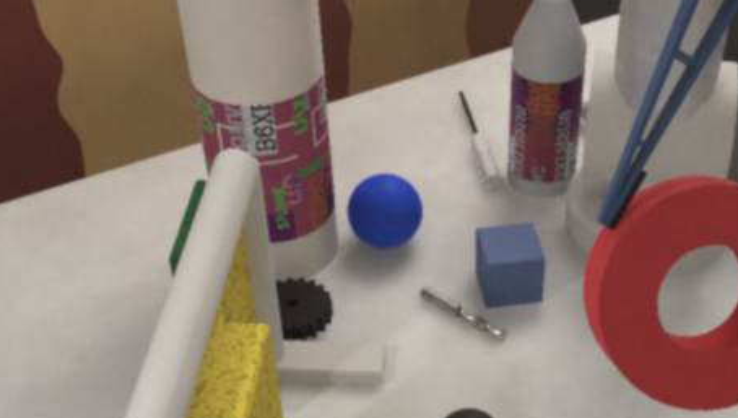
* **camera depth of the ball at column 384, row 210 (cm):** 82
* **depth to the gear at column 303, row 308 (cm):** 79
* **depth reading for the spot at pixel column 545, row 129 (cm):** 86
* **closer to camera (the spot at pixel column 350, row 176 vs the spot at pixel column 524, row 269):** spot at pixel column 524, row 269
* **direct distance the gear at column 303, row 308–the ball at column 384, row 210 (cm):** 9
